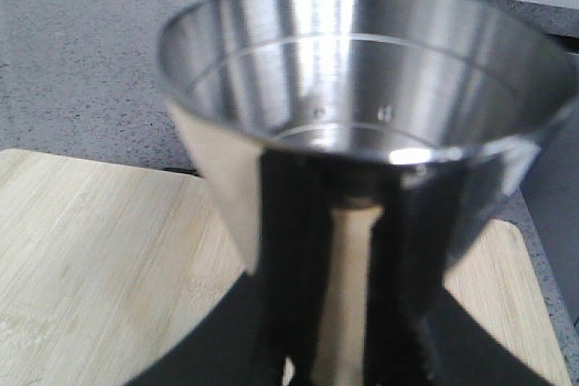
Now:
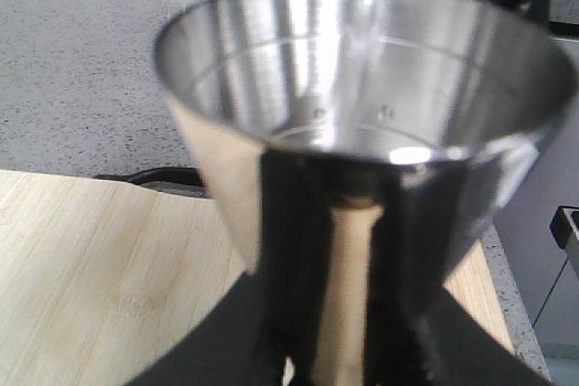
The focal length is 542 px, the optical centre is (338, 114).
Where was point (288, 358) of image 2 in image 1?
on the gripper
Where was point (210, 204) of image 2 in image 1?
hidden
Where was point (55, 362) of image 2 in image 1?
[136, 334]
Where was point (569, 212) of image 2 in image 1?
out of view
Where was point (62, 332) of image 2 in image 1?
[141, 307]
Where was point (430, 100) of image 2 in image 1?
moved
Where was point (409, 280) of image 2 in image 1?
on the gripper
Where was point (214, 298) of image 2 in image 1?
hidden
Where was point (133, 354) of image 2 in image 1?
hidden
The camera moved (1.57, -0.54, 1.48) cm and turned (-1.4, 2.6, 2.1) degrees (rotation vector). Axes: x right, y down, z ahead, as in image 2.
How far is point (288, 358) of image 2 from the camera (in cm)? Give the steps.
Same point in image 1: it moves with the camera, so can't triangulate
Estimated depth ≈ 7.1 cm
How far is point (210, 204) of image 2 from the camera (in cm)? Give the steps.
Same point in image 1: hidden, so can't triangulate
Estimated depth ≈ 26.6 cm
